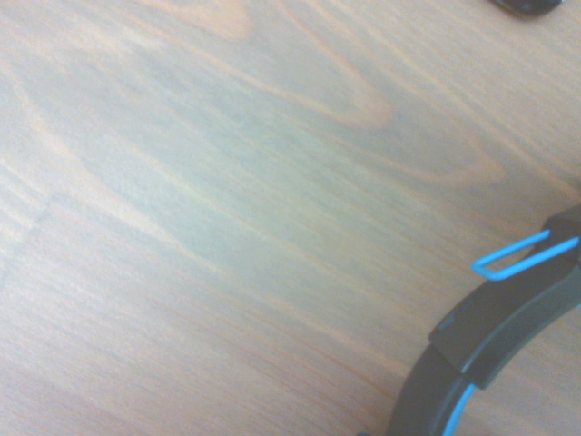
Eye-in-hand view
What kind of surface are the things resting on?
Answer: They are on a flat surface with a visible wood grain.
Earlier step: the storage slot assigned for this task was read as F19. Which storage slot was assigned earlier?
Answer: The assigned storage slot was F19.
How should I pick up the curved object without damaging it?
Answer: Grip it gently around the thick curved band and avoid pulling on the thin blue loop.
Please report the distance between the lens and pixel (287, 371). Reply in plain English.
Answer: Around 152 mm.
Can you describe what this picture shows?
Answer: A slightly blurry view shows part of a curved black band with blue accents, possibly a headset, at the lower right of a wood-grain surface, with a bit of another dark object at the top edge.
